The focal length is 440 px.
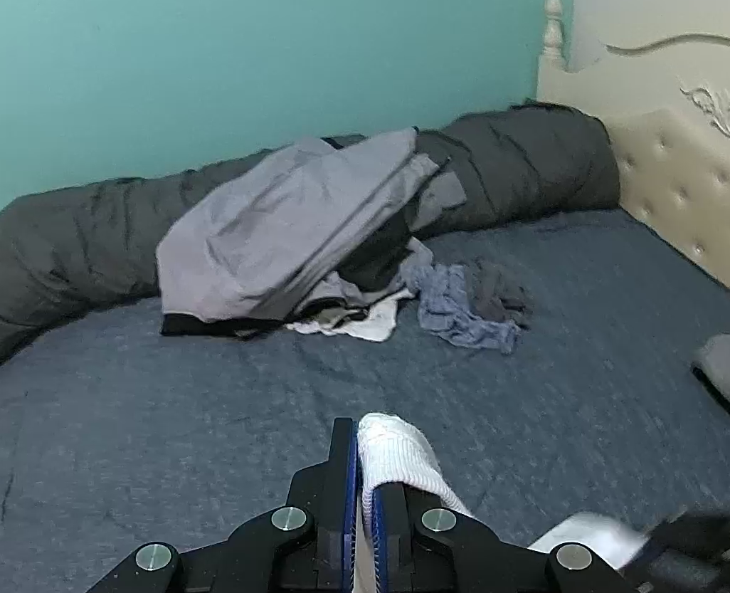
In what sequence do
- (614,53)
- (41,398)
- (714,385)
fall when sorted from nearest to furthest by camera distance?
(714,385) < (41,398) < (614,53)

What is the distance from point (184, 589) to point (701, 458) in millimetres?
767

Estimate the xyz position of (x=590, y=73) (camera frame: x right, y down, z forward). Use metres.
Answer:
(0.661, -0.662, 1.048)

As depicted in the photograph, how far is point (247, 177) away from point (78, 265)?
0.417m

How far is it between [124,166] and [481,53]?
1.089m

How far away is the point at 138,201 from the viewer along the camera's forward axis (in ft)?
2.940

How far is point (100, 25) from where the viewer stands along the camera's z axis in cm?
79.8

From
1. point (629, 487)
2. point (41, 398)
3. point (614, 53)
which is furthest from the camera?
point (614, 53)

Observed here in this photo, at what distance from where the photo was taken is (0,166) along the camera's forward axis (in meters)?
0.876

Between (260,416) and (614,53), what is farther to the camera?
(614,53)

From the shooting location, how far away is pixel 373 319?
2.694 ft

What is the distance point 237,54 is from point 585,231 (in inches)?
39.52

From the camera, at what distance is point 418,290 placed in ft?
2.798

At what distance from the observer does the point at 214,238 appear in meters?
0.780

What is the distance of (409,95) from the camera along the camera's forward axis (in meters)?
1.189

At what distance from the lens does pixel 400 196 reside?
35.62 inches

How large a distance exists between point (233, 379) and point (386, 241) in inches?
15.34

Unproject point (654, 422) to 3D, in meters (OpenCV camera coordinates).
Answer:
(0.486, 0.204, 0.596)

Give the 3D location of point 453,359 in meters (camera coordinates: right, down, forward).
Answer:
(0.154, 0.109, 0.746)

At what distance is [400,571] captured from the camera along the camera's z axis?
6.8cm

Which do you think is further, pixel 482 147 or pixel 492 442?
pixel 482 147

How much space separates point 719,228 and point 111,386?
1.347 metres
